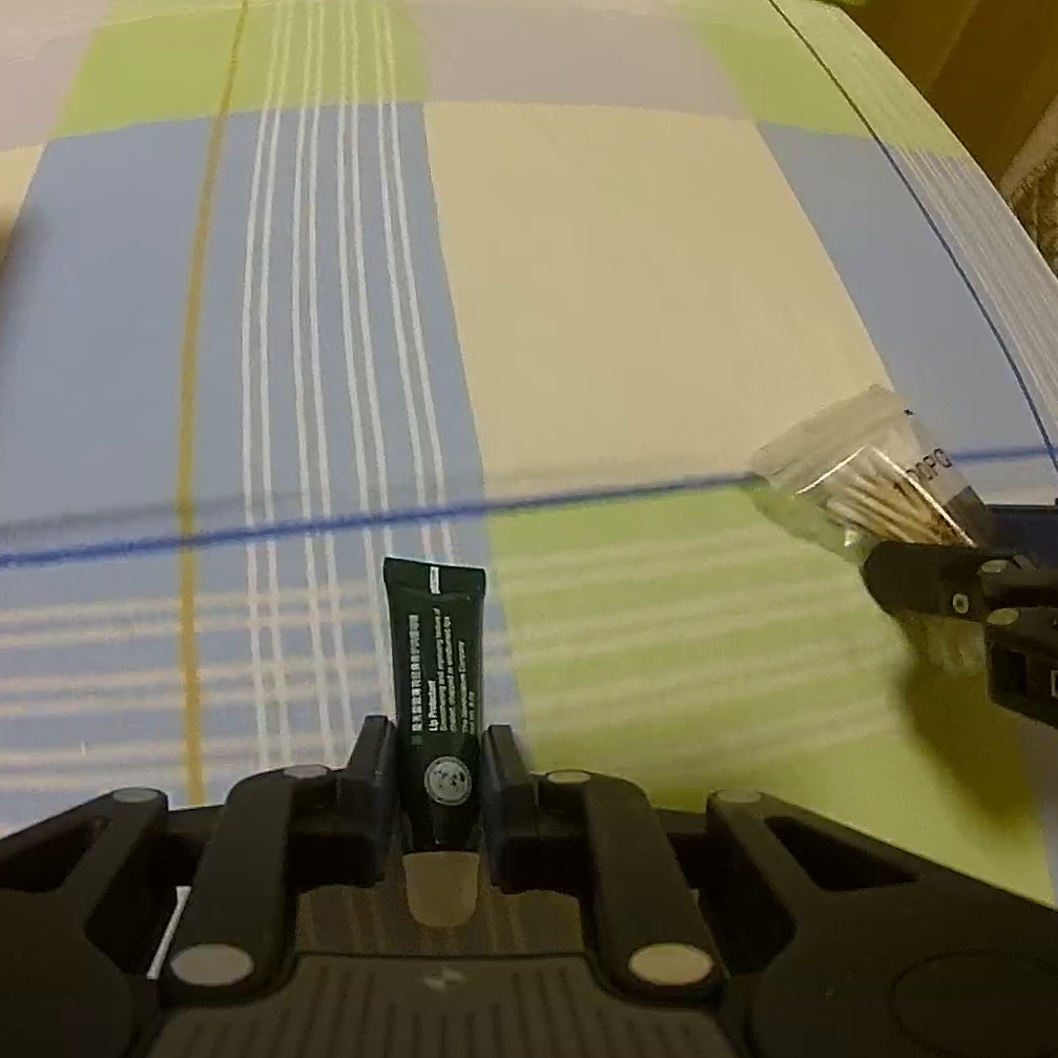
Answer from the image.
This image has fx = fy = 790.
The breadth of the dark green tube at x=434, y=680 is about 1.5cm.
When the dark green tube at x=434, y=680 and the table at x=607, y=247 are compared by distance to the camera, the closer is the dark green tube.
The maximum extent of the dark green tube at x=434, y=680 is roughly 4.9cm.
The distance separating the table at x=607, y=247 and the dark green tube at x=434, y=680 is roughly 15.7cm.
